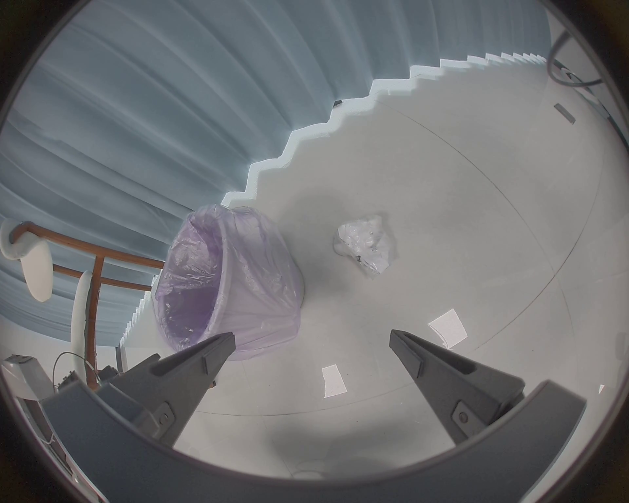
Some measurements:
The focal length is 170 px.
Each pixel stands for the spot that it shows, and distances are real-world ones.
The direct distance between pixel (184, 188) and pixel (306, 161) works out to 45.1 cm.
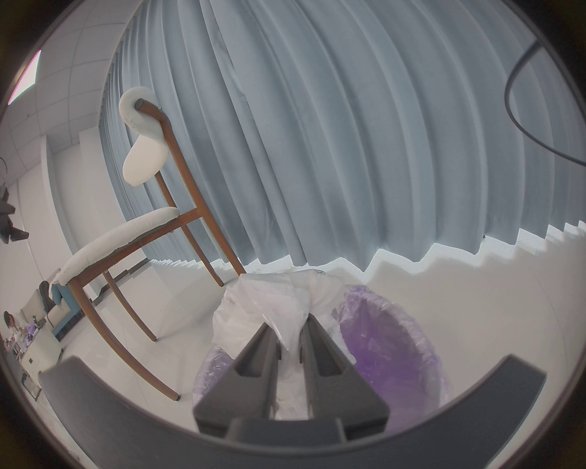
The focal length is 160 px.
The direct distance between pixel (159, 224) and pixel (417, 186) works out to 64.9 cm.
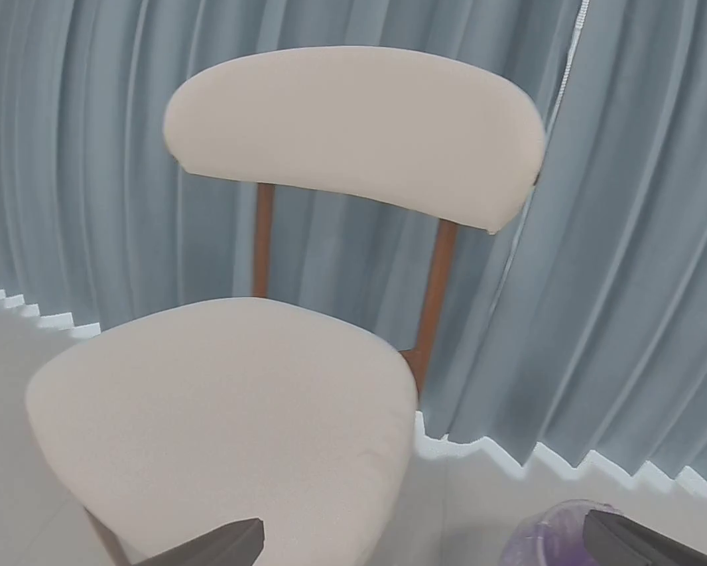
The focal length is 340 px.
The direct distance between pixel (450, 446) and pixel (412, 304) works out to 42.6 cm.
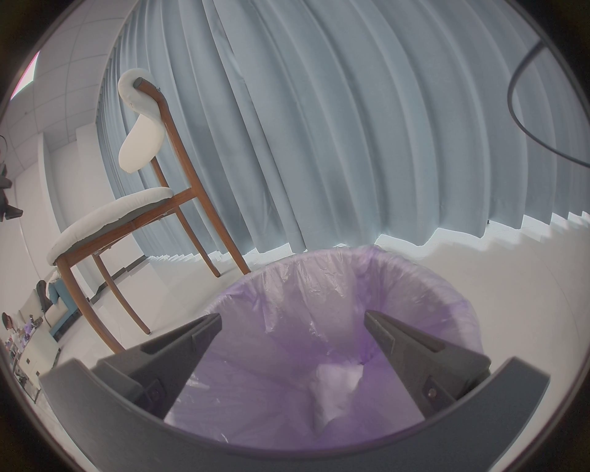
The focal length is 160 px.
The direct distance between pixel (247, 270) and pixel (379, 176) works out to 51.1 cm.
